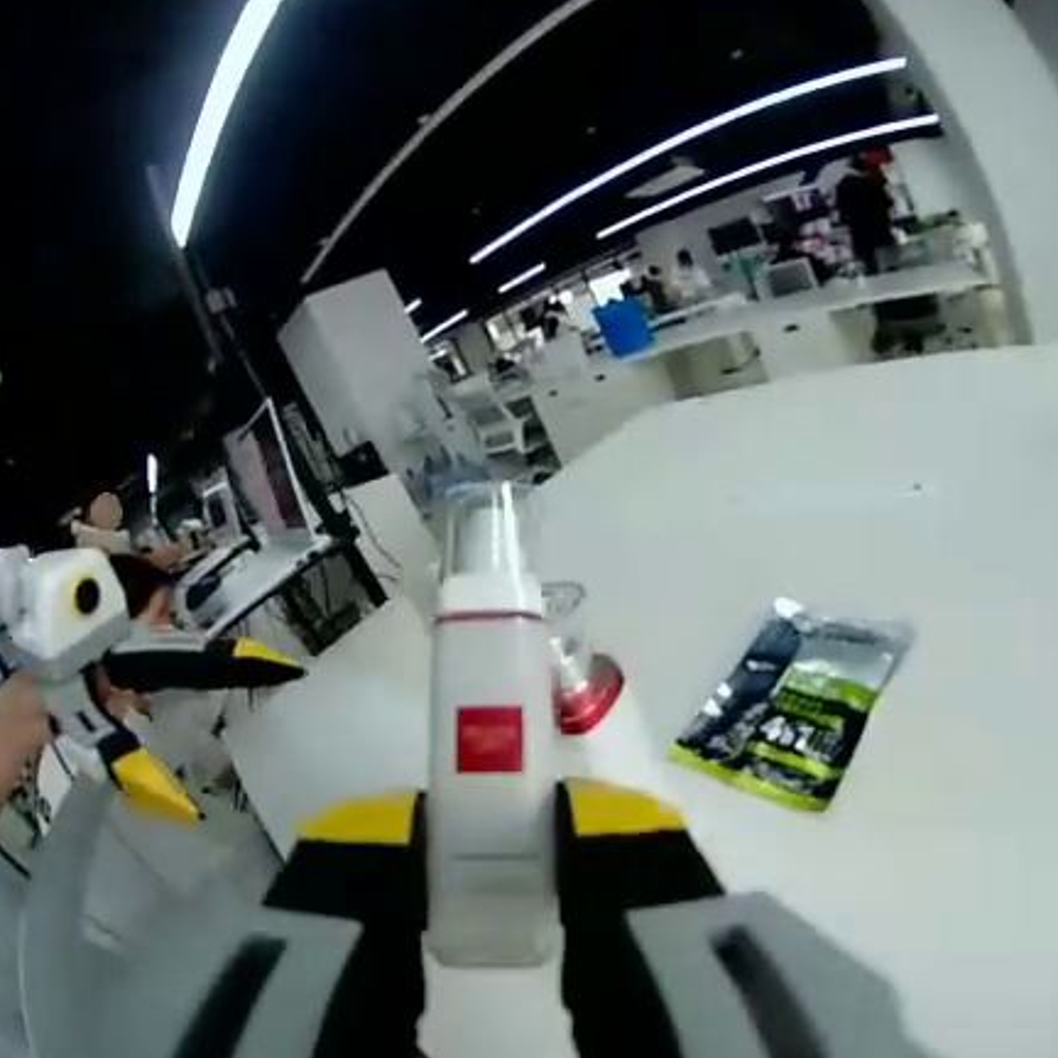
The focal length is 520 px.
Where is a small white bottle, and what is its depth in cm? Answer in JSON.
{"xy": [493, 723], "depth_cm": 10.6}
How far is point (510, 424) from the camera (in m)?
3.566
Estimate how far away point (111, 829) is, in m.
0.267
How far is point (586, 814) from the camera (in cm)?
9.2
